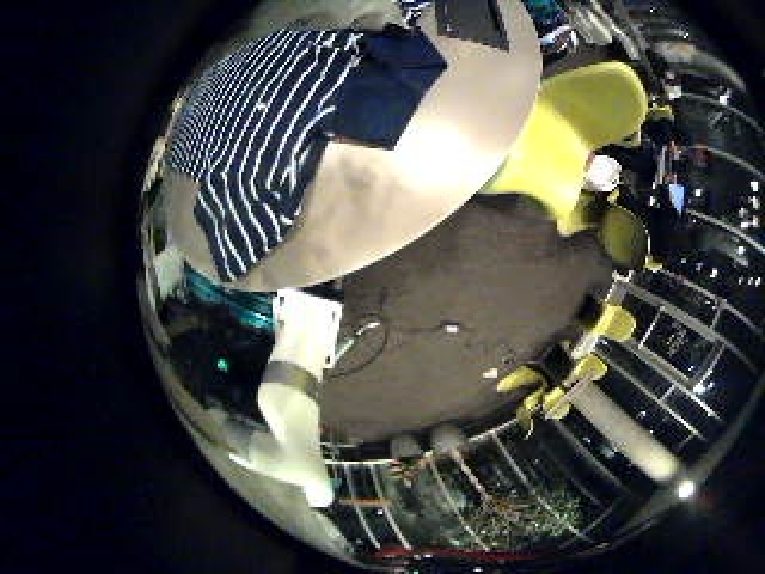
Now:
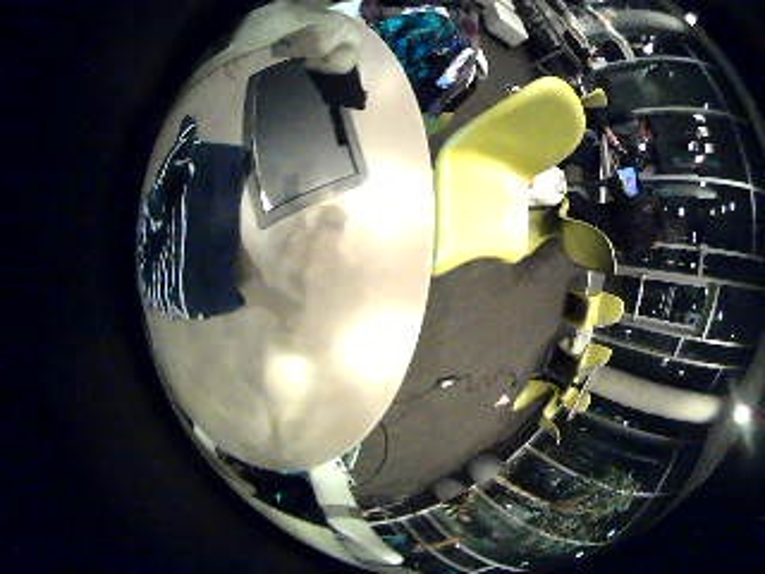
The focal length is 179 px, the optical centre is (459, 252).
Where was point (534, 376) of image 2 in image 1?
[528, 363]
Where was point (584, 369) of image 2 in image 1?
[576, 376]
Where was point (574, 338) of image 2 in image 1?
[578, 342]
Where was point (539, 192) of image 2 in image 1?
[593, 176]
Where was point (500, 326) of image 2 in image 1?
[519, 294]
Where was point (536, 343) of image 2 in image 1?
[543, 330]
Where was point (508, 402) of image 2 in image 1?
[494, 378]
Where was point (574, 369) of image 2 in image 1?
[568, 372]
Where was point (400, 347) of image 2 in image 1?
[492, 156]
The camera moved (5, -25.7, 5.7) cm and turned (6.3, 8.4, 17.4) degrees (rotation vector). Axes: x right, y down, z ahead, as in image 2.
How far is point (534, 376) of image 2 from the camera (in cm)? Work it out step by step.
Match in image 1: (528, 363)
Lens distortion: too large to triangulate
Depth by eye ≈ 202.9 cm
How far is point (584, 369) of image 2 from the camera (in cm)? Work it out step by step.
Match in image 1: (576, 376)
Lens distortion: too large to triangulate
Depth by eye ≈ 211.2 cm
